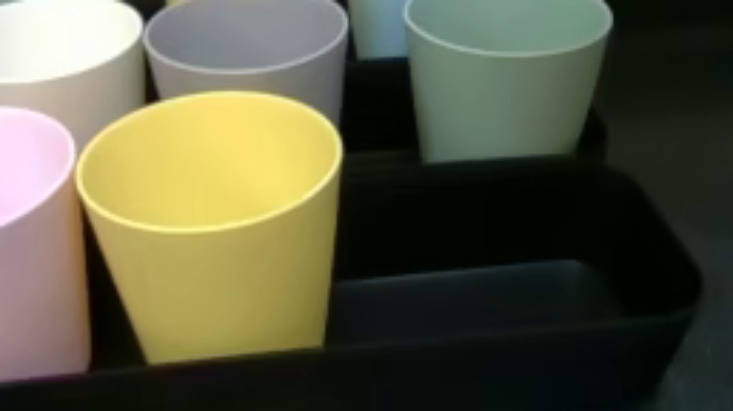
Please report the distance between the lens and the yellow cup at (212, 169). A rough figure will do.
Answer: 299 mm
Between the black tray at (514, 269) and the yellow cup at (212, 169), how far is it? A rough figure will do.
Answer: 122 mm
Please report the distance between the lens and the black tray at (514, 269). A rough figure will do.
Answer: 345 mm
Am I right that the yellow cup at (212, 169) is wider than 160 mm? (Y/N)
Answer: N
